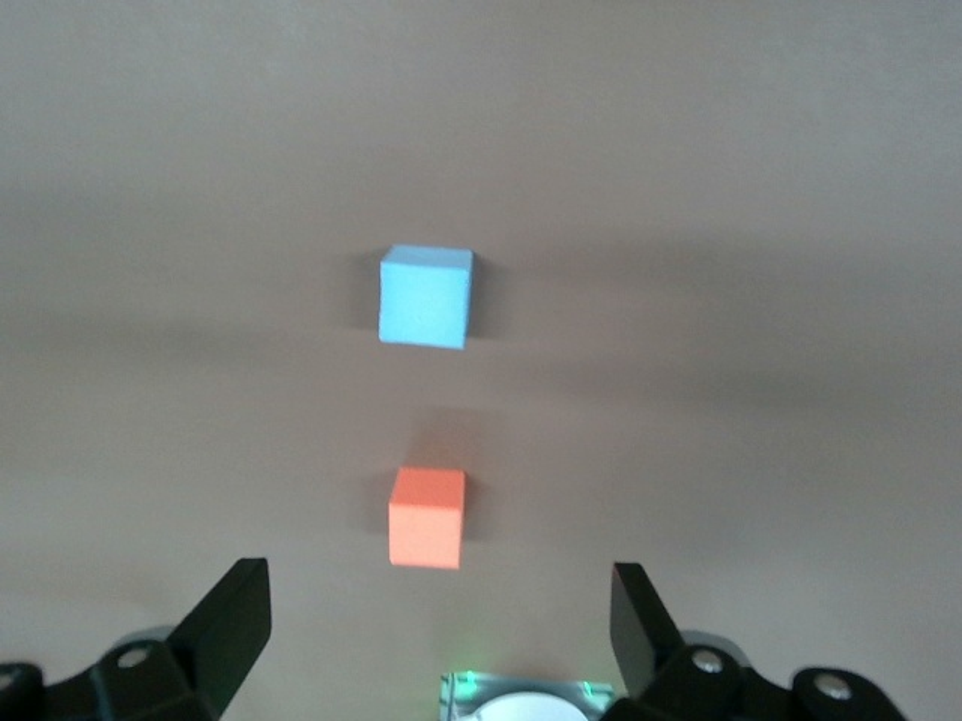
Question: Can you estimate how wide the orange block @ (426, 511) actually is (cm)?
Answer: 6

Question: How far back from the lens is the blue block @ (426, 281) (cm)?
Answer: 41

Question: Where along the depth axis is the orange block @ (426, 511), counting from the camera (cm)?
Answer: 49

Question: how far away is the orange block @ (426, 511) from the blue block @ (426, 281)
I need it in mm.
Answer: 200

